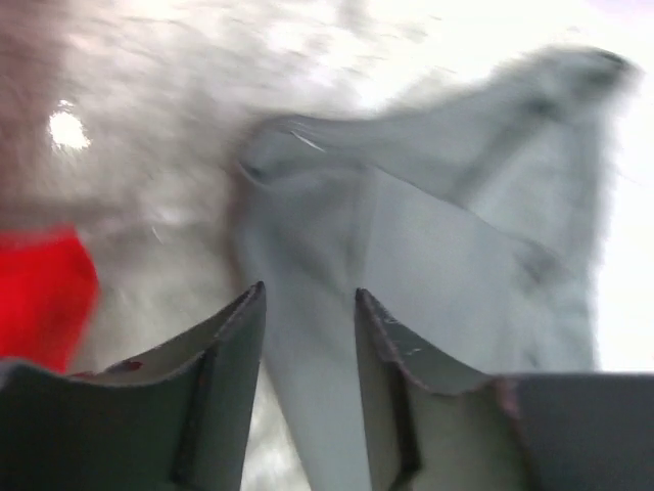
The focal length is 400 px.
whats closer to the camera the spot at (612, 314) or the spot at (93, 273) the spot at (93, 273)
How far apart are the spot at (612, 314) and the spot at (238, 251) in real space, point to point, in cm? 31.1 centimetres
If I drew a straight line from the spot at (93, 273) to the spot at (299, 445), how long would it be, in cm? 14.1 centimetres
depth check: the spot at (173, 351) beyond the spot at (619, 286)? no
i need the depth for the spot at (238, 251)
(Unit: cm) 17.3 centimetres
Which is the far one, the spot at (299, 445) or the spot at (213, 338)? the spot at (299, 445)
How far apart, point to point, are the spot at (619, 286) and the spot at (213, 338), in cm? 34.1 centimetres
